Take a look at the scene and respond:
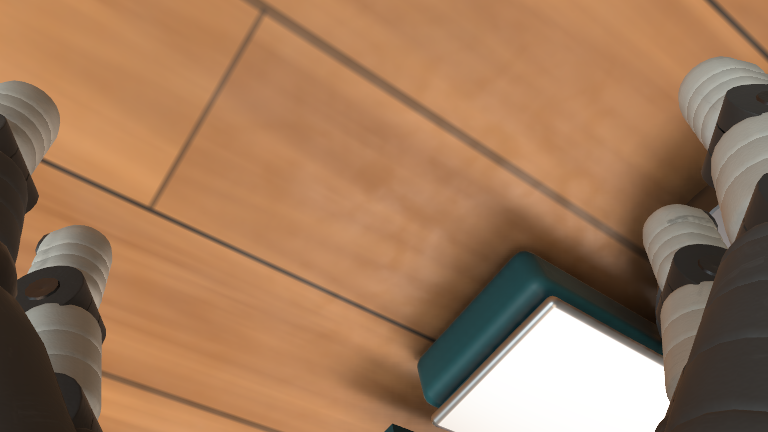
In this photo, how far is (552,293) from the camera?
0.288 metres

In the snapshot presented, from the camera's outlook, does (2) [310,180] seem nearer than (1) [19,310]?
No

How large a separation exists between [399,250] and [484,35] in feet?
0.379

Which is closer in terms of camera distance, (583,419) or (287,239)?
(287,239)

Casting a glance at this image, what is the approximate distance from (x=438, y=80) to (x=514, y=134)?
0.048 metres

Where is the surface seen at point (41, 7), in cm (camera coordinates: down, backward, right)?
(-8.1, -22.5, -13.3)

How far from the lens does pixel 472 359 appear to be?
30.5 centimetres

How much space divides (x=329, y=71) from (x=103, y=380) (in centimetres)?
21.7

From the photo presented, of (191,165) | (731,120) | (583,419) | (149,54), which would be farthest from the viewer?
(583,419)

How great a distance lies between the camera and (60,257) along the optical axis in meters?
0.131

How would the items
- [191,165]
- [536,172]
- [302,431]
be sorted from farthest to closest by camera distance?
[302,431] → [536,172] → [191,165]

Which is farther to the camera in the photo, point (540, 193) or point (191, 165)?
point (540, 193)

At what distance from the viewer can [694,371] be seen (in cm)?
5.8

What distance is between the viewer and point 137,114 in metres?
0.251

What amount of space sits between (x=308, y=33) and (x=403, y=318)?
16.5 centimetres

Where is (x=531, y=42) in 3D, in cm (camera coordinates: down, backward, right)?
(-7.6, -25.6, 6.5)

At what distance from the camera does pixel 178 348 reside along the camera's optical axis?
321 mm

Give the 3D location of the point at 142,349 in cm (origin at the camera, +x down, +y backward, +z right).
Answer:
(7.3, -31.8, -13.2)

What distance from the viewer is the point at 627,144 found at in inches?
11.38

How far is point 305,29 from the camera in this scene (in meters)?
0.242

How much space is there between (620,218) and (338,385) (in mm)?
188

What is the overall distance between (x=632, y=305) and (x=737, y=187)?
283mm

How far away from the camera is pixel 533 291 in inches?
11.32
